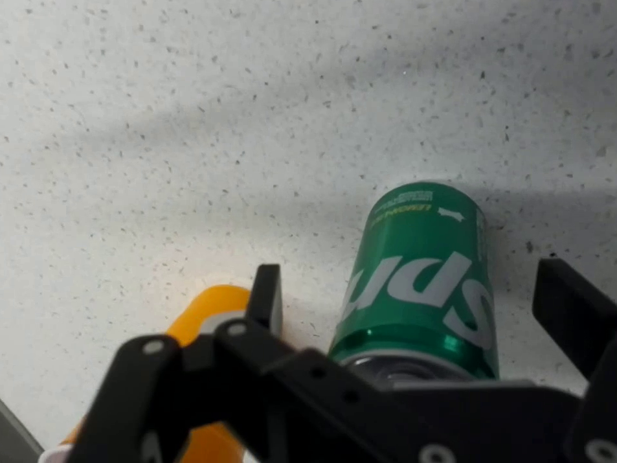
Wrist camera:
How far does the camera sit from the can at (417, 276), in inches? Answer: 6.3 in.
Which is the far one, the orange cup at (220, 300) or point (515, 210)? Answer: The orange cup at (220, 300).
What's the as-the-crow-flies distance from the orange cup at (220, 300) to the can at (417, 276), in inches? Answer: 5.6 in.
Which of point (462, 58) or point (139, 51) is the shorter distance from the camera? Answer: Point (462, 58).
